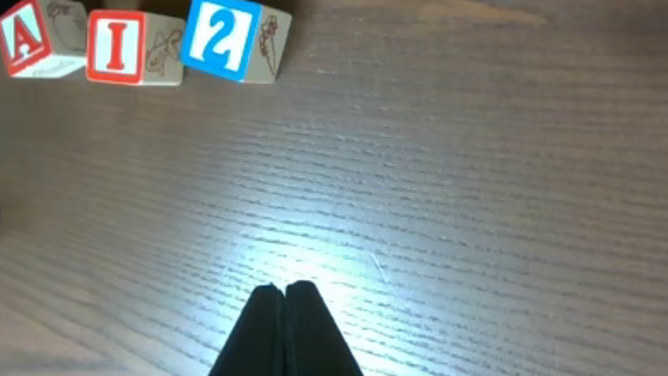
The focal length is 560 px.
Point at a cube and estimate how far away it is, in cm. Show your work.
Position in the image: (135, 38)
Edge pixels: (133, 85), (138, 12)
Size in the image = √((138 − 133)² + (85 − 12)²) = 73 px
Real size ≈ 3.0 cm
Depth = focal length × real size ÷ size in the image = 560 × 3.0 ÷ 73 = 23.0 cm
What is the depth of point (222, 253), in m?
0.25
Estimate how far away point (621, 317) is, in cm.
18.6
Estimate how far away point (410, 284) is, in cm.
21.5
